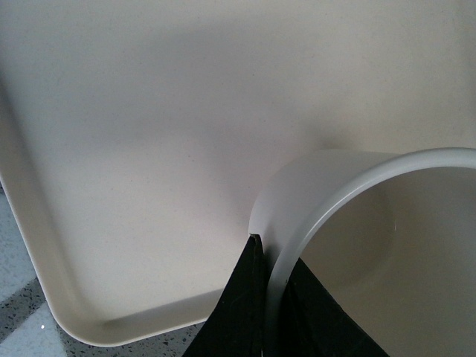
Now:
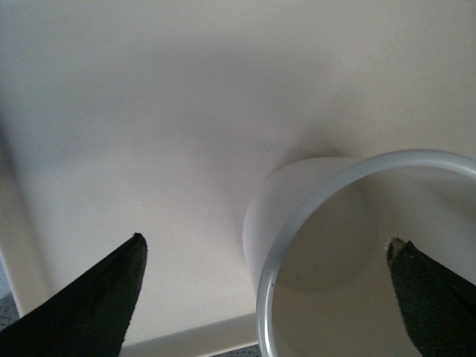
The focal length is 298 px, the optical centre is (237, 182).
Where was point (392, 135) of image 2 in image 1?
[375, 108]
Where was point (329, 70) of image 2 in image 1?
[313, 48]
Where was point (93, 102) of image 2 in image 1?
[94, 87]
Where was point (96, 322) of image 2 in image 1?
on the gripper
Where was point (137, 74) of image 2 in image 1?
[134, 59]
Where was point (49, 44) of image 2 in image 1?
[51, 35]
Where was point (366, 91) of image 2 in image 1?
[349, 66]
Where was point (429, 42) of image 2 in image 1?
[408, 17]
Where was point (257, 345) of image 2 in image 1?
hidden
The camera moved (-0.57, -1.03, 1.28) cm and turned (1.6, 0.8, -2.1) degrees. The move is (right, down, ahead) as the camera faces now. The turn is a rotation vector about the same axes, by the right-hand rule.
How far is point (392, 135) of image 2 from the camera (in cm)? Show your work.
In image 1: (375, 108)
Lens distortion: small
Corrected for the turn = (375, 108) rotated by (-1.6, -0.8, 2.1) degrees = (372, 122)
Shift in x = 372 − 392 = -20 px
Pixels from centre = 372 − 237 = 135 px
Depth = (focal length × move right − pixels from centre × move ahead) ÷ shift = (298 × (-0.57) − 135 × 1.28) ÷ (-20) = (-169.86 − 172.8) ÷ (-20) = -342.66 ÷ (-20) = 17.1 cm
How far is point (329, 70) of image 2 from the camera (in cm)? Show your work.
In image 1: (313, 48)
Lens distortion: small
Corrected for the turn = (313, 48) rotated by (-1.6, -0.8, 2.1) degrees = (312, 61)
Shift in x = 312 − 329 = -17 px
Pixels from centre = 312 − 237 = 75 px
Depth = (focal length × move right − pixels from centre × move ahead) ÷ shift = (298 × (-0.57) − 75 × 1.28) ÷ (-17) = (-169.86 − 96) ÷ (-17) = -265.86 ÷ (-17) = 15.6 cm
